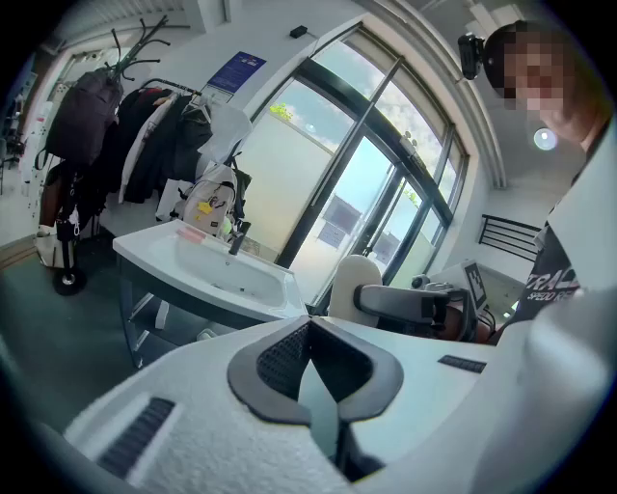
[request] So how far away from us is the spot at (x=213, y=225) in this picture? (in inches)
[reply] 29.5
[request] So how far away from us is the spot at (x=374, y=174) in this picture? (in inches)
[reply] 64.5
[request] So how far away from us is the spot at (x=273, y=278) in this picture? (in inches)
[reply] 26.9
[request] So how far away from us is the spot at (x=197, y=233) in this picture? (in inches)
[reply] 23.2
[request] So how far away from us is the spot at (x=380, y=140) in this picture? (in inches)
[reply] 59.5
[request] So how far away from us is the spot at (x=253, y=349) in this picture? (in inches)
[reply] 2.4
